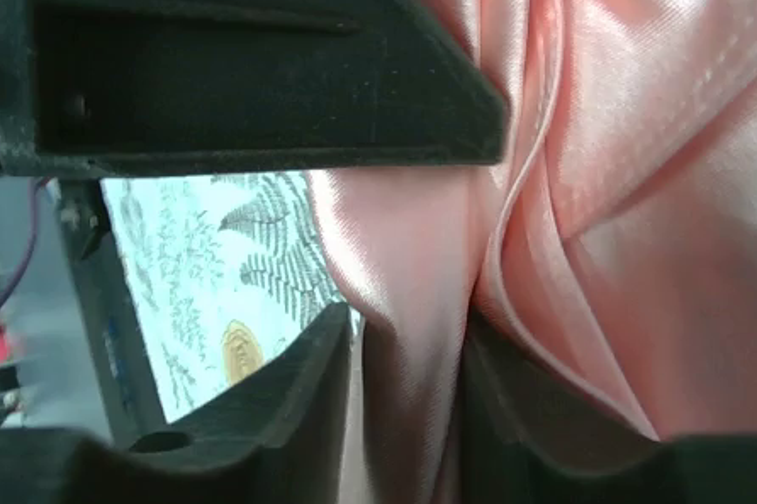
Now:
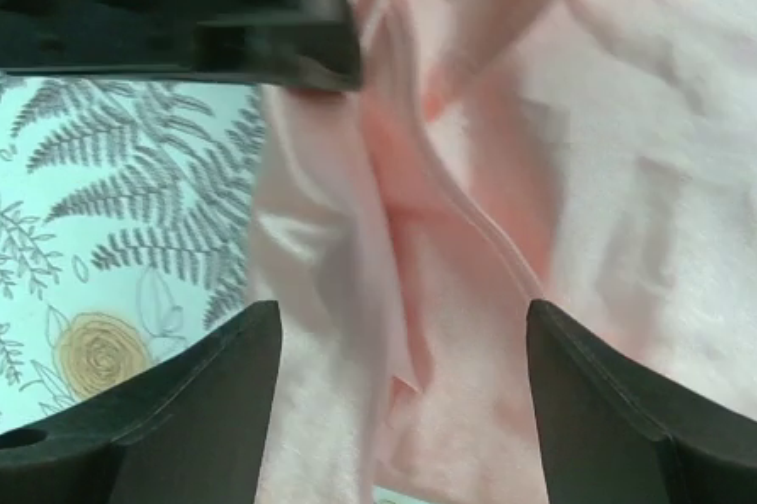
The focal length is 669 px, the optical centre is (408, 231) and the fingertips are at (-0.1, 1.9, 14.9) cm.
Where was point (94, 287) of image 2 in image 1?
[240, 298]
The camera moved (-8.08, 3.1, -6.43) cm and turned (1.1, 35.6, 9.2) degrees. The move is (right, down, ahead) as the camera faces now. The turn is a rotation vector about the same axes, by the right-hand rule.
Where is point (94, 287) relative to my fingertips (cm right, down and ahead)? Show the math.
Match in image 1: (240, 298)
Lens distortion: small
Corrected for the turn = (240, 298) rotated by (-1.1, -35.6, -9.2) degrees = (-354, 432)
Disparity in x = -354 − 94 = -448 px
Pixels from centre = -354 − 408 = -762 px
Depth = (focal length × move right − pixels from centre × move ahead) / disparity = (669 × (-8.08) − (-762) × (-6.43)) / (-448) = (-5405.52 − 4899.66) / (-448) = -10305.18 / (-448) = 23.0 cm
Right of the camera = (x − centre x) × depth / focal length = (94 − 408) × 23.0 / 669 = -10.8 cm
Down from the camera = (y − centre y) × depth / focal length = (287 − 231) × 23.0 / 669 = 1.9 cm
Offset = (right, down, depth) − fingertips = (-10.8, 1.9, 23.0) − (-0.1, 1.9, 14.9) = (-10.7, 0.0, 8.1) cm
Between the fingers? no
